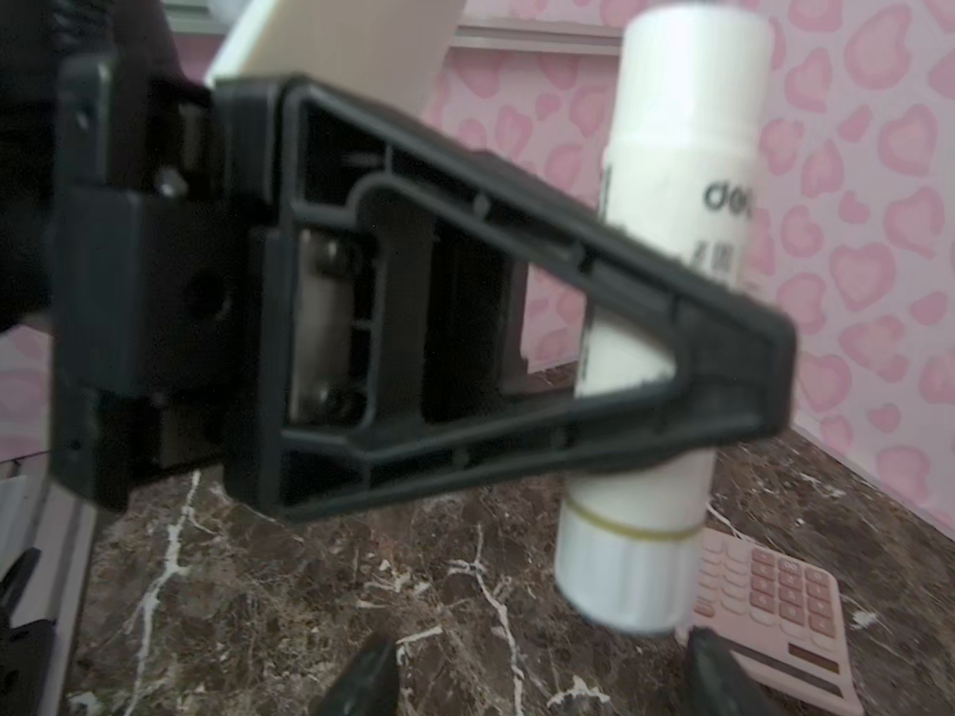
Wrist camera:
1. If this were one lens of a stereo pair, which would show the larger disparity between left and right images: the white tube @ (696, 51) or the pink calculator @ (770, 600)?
the white tube
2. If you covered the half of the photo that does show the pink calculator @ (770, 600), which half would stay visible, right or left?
left
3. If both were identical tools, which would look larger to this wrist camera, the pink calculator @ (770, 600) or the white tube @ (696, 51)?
the white tube
